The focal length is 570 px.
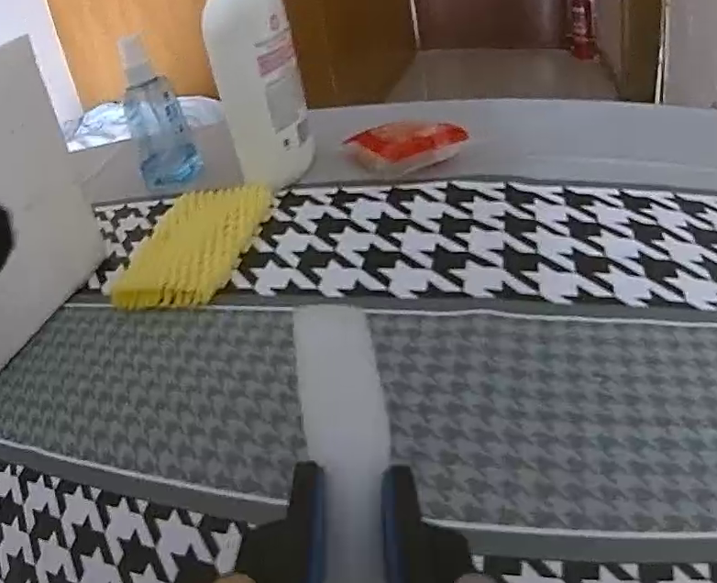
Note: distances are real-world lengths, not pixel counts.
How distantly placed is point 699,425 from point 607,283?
0.294ft

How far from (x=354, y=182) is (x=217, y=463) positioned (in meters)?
0.225

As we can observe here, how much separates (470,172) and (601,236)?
109mm

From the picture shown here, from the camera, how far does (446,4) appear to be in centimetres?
339.9

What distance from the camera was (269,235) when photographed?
1.099 feet

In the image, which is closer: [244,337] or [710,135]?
[244,337]

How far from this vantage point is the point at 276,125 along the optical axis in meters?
0.358

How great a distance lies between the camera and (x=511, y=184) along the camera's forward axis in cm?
33.8

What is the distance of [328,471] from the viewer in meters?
0.129

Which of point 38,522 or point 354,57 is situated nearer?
point 38,522

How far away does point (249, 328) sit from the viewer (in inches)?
10.48

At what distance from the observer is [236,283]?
0.300 metres

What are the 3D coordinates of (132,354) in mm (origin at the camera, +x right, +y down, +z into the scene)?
(-113, 30, 264)

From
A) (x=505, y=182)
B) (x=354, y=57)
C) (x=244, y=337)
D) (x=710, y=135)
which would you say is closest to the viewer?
(x=244, y=337)

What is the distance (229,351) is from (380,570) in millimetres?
160

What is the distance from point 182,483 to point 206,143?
1.220 feet

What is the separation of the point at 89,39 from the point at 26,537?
1653mm

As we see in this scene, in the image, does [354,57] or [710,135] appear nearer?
[710,135]

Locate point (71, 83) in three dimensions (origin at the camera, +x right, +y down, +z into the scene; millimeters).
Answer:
(-893, -670, 1521)

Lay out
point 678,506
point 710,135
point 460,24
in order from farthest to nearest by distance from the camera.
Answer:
point 460,24 → point 710,135 → point 678,506

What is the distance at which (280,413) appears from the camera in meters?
0.218

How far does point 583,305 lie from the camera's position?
0.241 metres

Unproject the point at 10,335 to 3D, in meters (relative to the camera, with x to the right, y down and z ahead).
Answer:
(-0.199, 0.021, 0.277)
